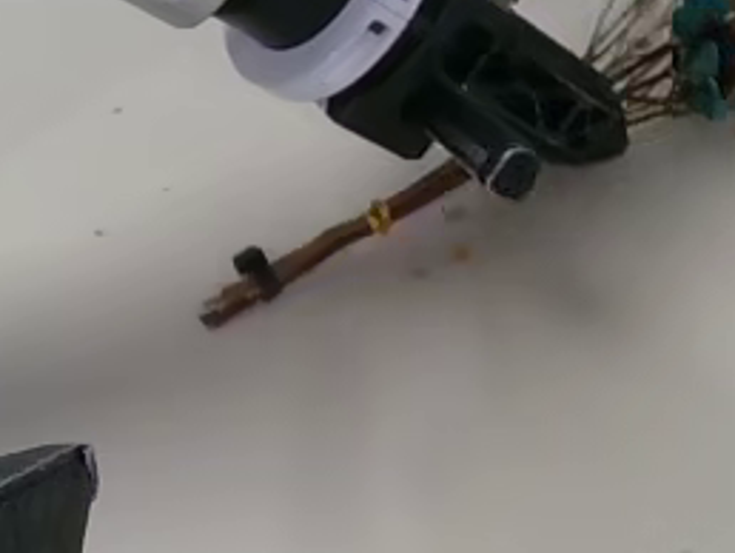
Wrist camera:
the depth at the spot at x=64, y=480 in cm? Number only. 9.2
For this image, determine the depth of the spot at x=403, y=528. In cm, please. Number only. 25.4
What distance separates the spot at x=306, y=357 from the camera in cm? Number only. 29.4
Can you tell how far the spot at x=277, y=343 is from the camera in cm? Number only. 29.8
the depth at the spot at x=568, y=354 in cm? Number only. 28.9
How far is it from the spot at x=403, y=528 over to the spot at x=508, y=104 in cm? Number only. 10.5
